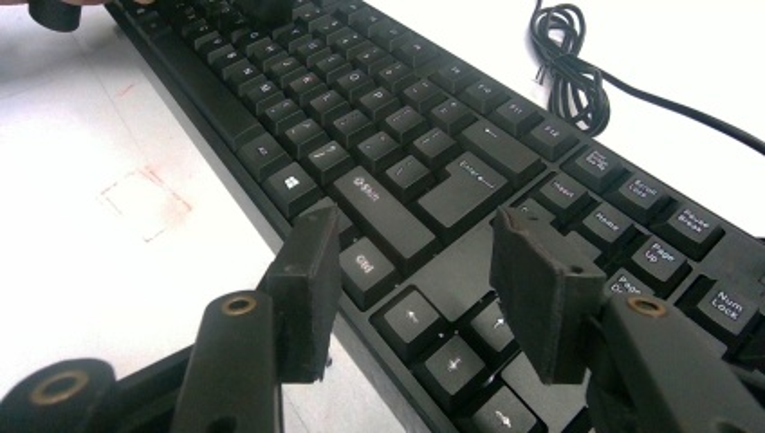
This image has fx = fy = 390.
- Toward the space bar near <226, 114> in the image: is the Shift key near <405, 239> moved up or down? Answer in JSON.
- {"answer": "up"}
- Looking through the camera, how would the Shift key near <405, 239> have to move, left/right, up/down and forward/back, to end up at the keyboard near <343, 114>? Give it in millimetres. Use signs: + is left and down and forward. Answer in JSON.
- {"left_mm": 26, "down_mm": -55, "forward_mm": 42}
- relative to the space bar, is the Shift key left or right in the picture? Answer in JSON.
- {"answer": "right"}
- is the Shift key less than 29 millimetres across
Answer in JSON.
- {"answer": true}
